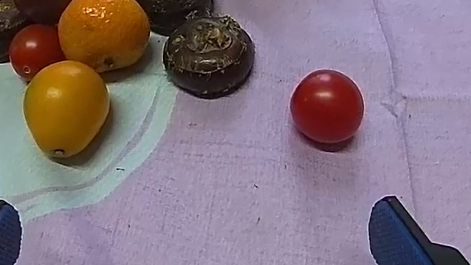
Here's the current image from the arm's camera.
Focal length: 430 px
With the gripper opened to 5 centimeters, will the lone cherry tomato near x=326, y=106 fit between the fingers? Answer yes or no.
yes

